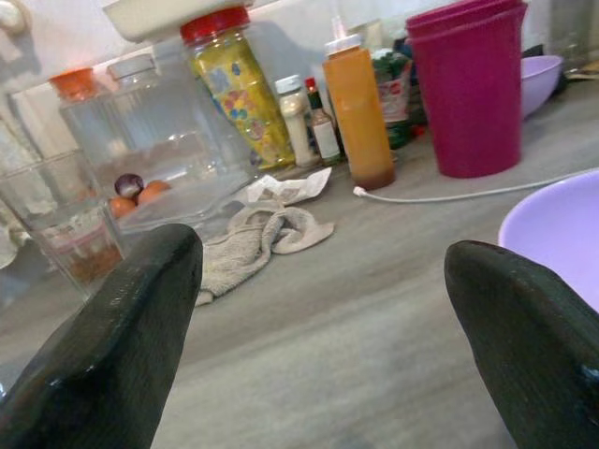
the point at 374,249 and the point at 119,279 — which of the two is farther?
the point at 374,249

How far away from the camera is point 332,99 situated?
410mm

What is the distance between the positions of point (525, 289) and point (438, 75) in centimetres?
33.4

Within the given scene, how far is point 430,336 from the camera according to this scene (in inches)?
8.51

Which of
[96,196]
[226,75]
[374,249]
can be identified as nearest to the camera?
[374,249]

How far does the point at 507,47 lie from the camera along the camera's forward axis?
333 millimetres

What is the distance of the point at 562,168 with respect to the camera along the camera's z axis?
13.85 inches

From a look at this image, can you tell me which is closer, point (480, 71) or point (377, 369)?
point (377, 369)

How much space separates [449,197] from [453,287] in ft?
0.938

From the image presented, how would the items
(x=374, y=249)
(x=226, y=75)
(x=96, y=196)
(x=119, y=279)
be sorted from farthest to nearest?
(x=226, y=75), (x=96, y=196), (x=374, y=249), (x=119, y=279)

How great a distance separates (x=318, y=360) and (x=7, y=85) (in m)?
0.723

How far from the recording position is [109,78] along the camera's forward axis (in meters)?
0.597

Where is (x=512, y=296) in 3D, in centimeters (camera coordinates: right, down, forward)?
(4.0, 1.4, 7.2)

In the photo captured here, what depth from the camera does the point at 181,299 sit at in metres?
0.084

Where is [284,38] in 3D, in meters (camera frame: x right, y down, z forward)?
(-0.031, -0.301, 0.616)

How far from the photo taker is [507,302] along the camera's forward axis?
73mm

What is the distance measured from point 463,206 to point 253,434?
259mm

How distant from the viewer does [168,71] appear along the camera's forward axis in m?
0.579

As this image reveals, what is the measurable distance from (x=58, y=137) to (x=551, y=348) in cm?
78.8

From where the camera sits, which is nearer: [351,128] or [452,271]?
[452,271]

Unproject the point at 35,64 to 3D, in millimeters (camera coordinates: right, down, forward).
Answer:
(-444, -265, 626)

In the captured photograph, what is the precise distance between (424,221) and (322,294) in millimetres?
121

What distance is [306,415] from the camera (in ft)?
0.645
